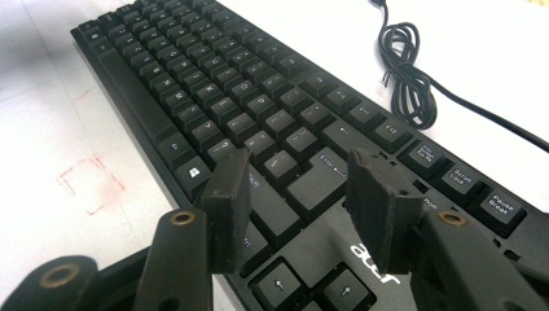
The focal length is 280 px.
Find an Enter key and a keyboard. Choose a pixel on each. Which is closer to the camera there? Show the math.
Enter key: pixel (315, 191), depth ≈ 13.7 cm
Keyboard: pixel (214, 90), depth ≈ 18.7 cm
Compare the depths: 13.7 < 18.7
Closer to the camera: Enter key
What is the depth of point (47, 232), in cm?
15.6
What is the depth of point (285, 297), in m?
0.11
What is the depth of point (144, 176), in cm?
17.4
